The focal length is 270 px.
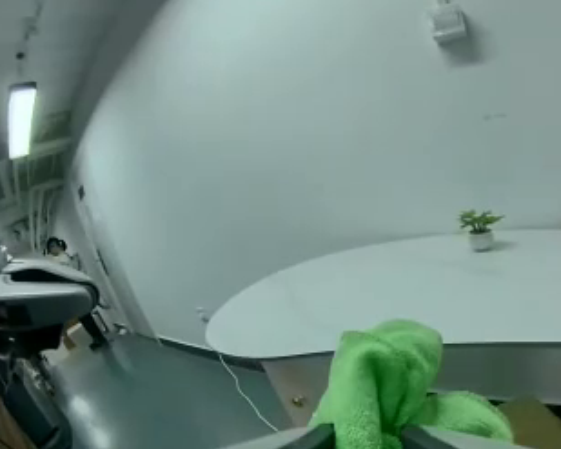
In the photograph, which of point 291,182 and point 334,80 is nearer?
point 334,80

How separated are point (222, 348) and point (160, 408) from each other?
5.516 ft

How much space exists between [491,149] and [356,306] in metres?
0.570

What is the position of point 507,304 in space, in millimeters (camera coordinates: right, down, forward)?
(326, 105, 294)

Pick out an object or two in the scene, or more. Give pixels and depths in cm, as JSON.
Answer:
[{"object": "cloth", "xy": [378, 379], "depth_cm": 9.5}, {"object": "table", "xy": [549, 297], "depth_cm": 26.3}]

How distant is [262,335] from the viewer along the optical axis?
1.608 ft

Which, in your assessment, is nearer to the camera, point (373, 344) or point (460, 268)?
point (373, 344)

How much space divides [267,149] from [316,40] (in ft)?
1.432

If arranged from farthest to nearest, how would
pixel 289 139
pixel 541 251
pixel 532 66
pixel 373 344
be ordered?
pixel 289 139
pixel 532 66
pixel 541 251
pixel 373 344

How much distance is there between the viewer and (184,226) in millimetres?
1736

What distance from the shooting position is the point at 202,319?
6.445 ft

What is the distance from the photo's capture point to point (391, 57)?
0.739 metres

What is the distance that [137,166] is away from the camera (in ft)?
6.529

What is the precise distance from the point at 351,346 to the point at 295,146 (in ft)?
3.267

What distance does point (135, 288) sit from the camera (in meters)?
2.810

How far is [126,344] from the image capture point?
3208 mm

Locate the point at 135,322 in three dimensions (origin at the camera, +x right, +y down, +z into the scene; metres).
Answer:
(-1.879, 1.123, 3.322)

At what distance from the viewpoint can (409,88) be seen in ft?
2.371
